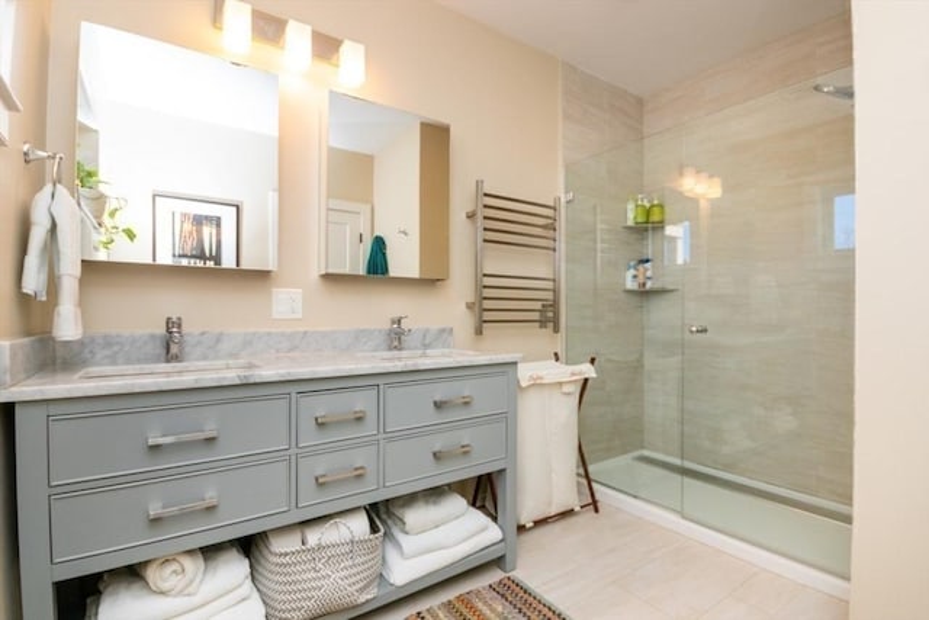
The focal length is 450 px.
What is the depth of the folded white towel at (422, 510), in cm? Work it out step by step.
Edge pixels: (391, 520), (466, 499)
True size ~ 28.2 cm
Apparent size = sqrt((466 - 391)**2 + (520 - 499)**2) = 78 px
Depth = focal length * true size / apparent size = 450 * 28.2 / 78 = 162.7 cm
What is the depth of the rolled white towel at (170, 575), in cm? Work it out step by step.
Edge pixels: (139, 575), (204, 559)
True size ~ 17.3 cm
Apparent size = sqrt((204 - 139)**2 + (575 - 559)**2) = 67 px
Depth = focal length * true size / apparent size = 450 * 17.3 / 67 = 116.2 cm
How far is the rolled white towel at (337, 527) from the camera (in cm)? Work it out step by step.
Edge pixels: (302, 534), (370, 522)
True size ~ 21.4 cm
Apparent size = sqrt((370 - 302)**2 + (534 - 522)**2) = 69 px
Depth = focal length * true size / apparent size = 450 * 21.4 / 69 = 139.6 cm
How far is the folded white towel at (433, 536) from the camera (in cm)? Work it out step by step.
Edge pixels: (386, 536), (492, 522)
True size ~ 38.2 cm
Apparent size = sqrt((492 - 386)**2 + (536 - 522)**2) = 107 px
Depth = focal length * true size / apparent size = 450 * 38.2 / 107 = 160.7 cm
